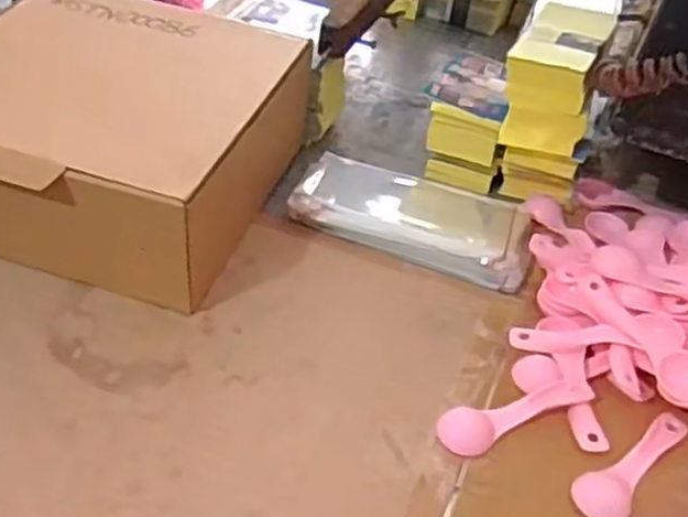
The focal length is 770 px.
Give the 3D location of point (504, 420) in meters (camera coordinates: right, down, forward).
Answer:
(0.106, 0.108, 0.514)

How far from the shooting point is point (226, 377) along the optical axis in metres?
0.521

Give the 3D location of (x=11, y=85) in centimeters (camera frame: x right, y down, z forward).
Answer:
(-26.9, -13.8, 62.5)

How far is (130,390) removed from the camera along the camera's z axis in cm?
50.3

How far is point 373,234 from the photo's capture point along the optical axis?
2.119 ft

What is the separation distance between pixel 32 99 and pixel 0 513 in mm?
348

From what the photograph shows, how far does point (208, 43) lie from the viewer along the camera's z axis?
676mm

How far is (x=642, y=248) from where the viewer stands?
621 mm

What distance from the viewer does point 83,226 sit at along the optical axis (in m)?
0.665

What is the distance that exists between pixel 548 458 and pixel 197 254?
0.273 metres

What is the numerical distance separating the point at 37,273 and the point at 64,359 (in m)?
0.086

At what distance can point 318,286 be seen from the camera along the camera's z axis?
60.0 centimetres

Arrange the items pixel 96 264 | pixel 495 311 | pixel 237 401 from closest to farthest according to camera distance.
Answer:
1. pixel 237 401
2. pixel 495 311
3. pixel 96 264

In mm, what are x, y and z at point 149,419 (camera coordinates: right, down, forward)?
(-127, 104, 487)

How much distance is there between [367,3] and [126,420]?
1.489 feet

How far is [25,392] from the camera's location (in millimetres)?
491

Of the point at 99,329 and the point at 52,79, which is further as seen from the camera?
the point at 52,79

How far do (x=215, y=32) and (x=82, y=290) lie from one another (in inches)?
10.10

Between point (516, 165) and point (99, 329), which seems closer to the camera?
point (99, 329)

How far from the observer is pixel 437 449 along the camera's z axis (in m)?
0.494

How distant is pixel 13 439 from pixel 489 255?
37.9cm

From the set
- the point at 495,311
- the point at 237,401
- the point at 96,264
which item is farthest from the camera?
the point at 96,264

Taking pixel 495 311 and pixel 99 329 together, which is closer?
pixel 99 329
